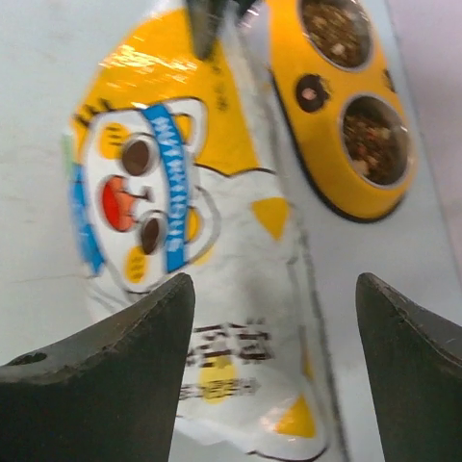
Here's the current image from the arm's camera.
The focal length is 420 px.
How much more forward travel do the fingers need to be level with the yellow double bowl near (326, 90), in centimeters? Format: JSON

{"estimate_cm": 39.5}

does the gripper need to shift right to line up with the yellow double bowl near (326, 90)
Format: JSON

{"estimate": true}

